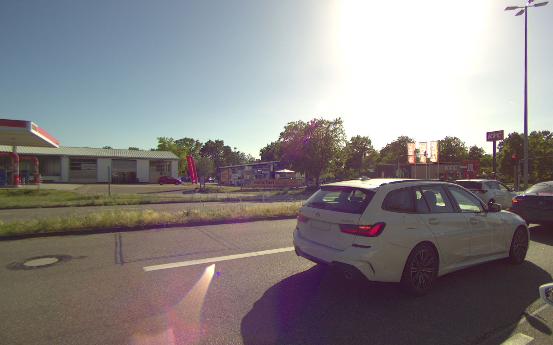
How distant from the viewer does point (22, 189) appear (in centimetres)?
2312

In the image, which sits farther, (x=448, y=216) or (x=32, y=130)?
(x=32, y=130)

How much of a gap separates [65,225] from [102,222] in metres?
0.79

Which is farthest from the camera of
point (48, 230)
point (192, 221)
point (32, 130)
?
point (32, 130)

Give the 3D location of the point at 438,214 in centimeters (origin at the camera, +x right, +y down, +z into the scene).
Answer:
(220, 53, 392)

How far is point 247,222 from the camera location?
8851mm

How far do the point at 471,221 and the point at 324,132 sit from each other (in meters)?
31.3

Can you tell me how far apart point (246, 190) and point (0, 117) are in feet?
74.5

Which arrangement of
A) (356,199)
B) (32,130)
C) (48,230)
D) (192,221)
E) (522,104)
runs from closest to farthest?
(356,199) < (48,230) < (192,221) < (522,104) < (32,130)

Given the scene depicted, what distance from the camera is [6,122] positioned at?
25303mm

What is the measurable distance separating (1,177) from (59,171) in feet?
65.8

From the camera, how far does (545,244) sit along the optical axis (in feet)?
20.9

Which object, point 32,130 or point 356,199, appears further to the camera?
point 32,130

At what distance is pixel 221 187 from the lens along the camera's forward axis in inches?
1244

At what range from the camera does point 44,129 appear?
31.3 m

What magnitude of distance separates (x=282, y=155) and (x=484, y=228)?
2781 centimetres

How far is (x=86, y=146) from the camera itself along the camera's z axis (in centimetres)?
5521

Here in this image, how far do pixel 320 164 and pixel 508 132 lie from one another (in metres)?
51.1

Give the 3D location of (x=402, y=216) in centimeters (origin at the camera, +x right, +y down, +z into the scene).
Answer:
(156, 51, 358)

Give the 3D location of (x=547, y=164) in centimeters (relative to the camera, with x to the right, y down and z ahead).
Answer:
(6037, -222, 6363)

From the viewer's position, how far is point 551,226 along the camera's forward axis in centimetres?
869

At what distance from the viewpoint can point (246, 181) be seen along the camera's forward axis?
3403cm

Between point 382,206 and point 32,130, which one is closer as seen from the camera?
point 382,206
